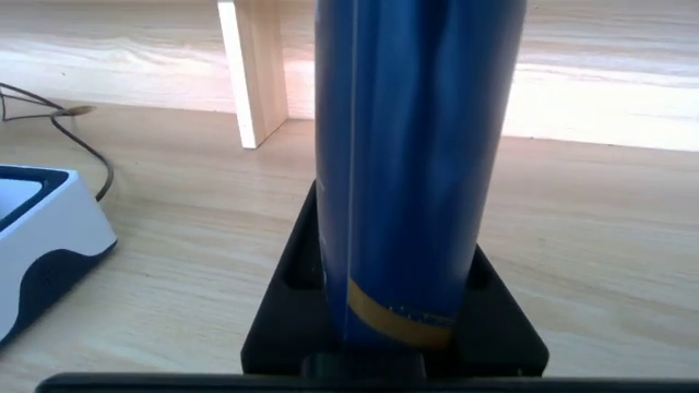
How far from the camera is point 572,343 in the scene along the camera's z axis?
0.668 ft

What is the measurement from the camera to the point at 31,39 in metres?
0.549

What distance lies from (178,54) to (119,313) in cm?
39.4

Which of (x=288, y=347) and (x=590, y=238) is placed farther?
(x=590, y=238)

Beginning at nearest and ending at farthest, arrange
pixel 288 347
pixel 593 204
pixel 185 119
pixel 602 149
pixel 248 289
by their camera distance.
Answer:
pixel 288 347
pixel 248 289
pixel 593 204
pixel 602 149
pixel 185 119

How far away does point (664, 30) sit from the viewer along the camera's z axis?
0.330 metres

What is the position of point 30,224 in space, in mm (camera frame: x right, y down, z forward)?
(-188, 16, 211)

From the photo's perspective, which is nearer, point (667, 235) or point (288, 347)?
point (288, 347)

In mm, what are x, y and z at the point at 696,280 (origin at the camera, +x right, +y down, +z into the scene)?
(239, 56, 242)

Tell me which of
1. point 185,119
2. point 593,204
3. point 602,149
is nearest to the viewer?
point 593,204

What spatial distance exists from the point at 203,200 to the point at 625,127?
452 mm

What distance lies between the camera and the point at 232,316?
0.731 feet

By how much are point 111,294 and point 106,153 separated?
0.258 m

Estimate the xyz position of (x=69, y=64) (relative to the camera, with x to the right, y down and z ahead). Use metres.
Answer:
(-0.438, -0.209, 0.559)

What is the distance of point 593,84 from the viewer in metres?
0.372

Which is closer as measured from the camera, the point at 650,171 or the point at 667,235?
the point at 667,235

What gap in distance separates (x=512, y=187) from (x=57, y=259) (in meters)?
0.366

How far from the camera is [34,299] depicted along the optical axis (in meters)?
0.216

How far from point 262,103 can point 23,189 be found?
0.811 feet

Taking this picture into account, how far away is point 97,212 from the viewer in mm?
255

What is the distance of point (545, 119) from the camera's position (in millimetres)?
406

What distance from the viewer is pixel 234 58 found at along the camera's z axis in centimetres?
37.1

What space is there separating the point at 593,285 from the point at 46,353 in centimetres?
34.1
